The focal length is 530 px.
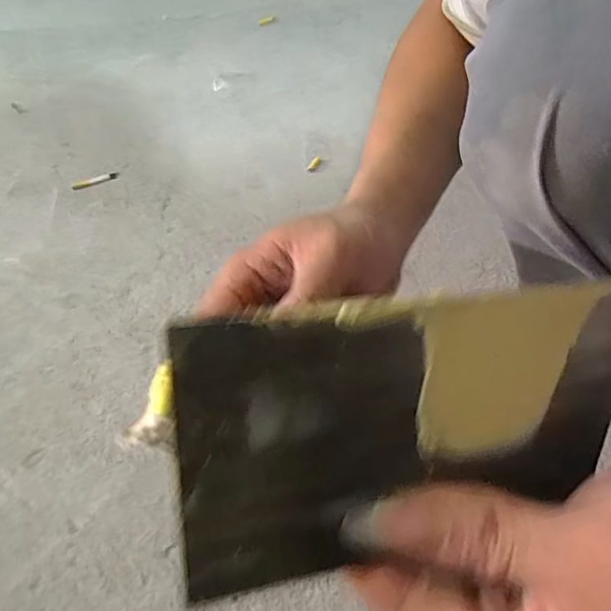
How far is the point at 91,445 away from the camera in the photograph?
542mm

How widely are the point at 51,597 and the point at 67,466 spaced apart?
10.8cm

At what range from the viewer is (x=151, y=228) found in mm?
704

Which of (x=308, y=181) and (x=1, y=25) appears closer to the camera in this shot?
(x=308, y=181)

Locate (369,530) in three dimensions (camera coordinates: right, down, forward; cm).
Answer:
(1.8, 6.1, 14.8)

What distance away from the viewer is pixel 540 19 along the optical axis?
176 millimetres

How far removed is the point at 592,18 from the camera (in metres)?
0.163

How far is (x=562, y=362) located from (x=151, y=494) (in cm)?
43.6

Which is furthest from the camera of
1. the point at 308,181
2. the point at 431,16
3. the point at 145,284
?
the point at 308,181

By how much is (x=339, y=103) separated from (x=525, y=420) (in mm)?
768

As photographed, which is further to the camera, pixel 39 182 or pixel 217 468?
pixel 39 182

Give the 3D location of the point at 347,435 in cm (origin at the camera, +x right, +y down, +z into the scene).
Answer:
(1.2, 3.5, 14.8)

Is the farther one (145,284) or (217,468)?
(145,284)

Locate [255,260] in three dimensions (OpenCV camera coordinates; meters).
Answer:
(-0.023, -0.022, 0.248)

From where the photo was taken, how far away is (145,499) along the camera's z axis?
0.502 meters

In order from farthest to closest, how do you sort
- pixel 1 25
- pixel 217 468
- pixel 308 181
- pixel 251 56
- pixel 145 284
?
pixel 1 25 > pixel 251 56 > pixel 308 181 > pixel 145 284 > pixel 217 468

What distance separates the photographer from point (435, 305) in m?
0.144

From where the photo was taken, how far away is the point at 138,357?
595 millimetres

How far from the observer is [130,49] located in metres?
0.975

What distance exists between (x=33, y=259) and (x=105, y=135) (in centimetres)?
24.8

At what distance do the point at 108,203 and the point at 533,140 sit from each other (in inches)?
26.27

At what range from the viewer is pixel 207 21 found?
1.023m

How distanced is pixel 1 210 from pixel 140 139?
217 millimetres
